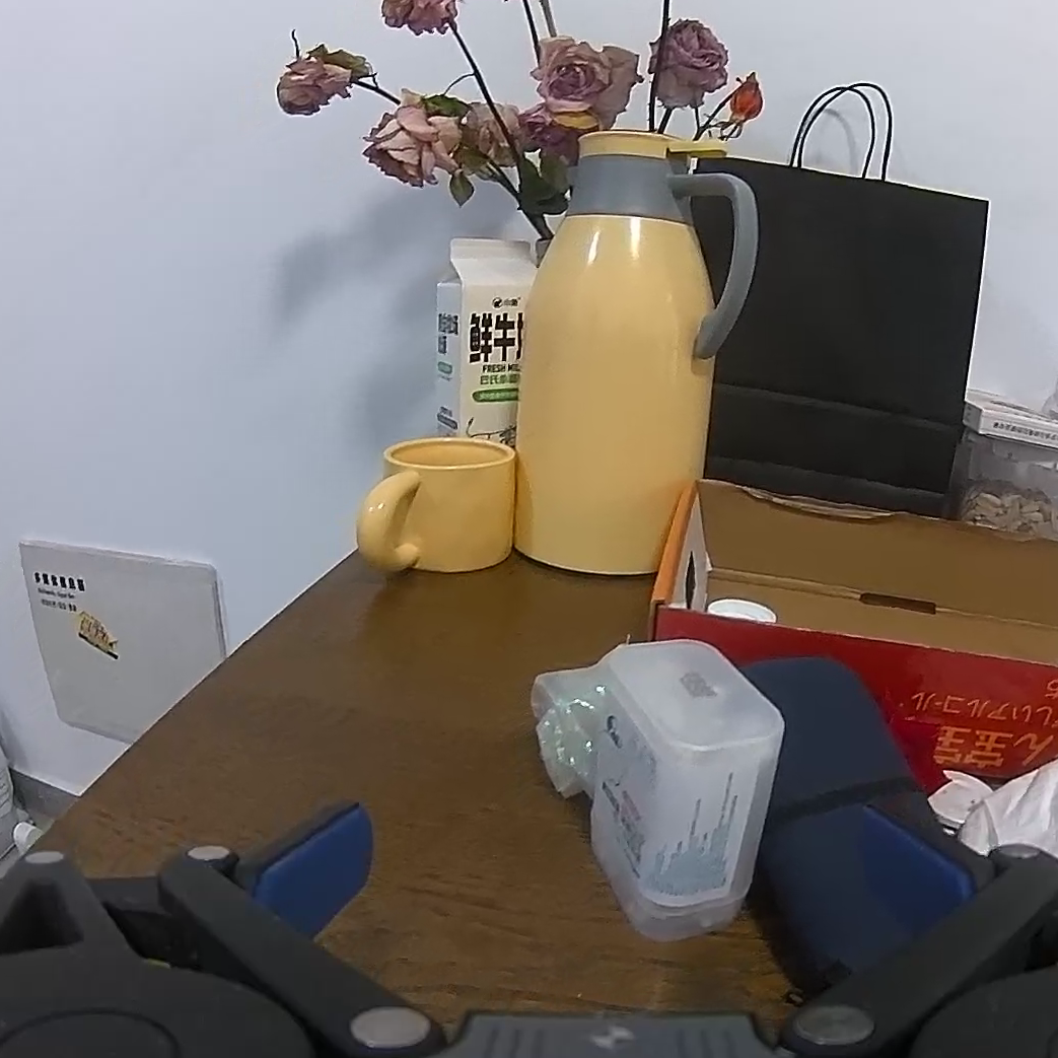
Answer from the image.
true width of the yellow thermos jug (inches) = 5
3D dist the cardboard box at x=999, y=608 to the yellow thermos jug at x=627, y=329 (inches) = 13
